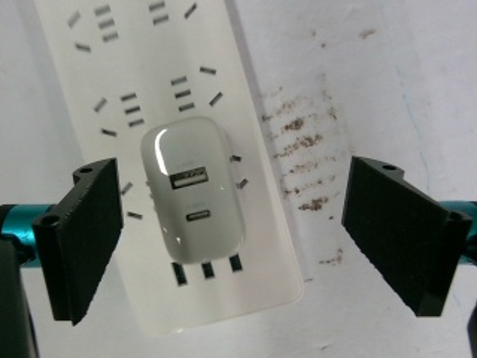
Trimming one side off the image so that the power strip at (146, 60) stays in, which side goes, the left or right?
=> right
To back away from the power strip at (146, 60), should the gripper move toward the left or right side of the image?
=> right
